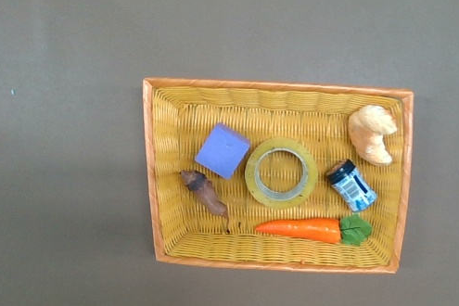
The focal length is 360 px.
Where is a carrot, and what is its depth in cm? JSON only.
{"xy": [321, 228], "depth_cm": 59.5}
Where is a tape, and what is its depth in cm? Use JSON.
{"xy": [275, 199], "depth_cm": 59.7}
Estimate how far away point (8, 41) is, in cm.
56.3
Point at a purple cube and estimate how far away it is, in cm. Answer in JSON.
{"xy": [224, 149], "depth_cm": 53.5}
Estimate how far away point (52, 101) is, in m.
0.583
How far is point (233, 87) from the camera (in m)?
0.506
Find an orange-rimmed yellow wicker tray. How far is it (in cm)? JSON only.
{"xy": [309, 114], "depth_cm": 57.2}
